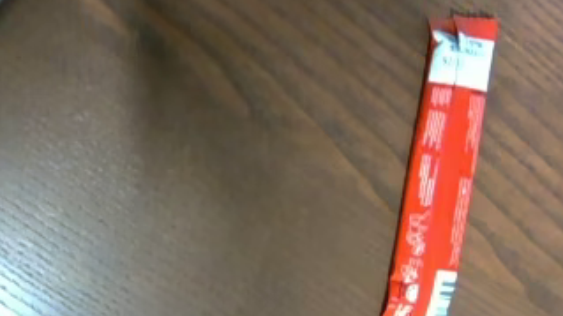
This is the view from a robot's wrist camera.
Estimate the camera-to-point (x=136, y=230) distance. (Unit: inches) 9.6 inches
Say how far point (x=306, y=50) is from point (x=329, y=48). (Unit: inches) 0.4 inches
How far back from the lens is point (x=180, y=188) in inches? 9.8 inches
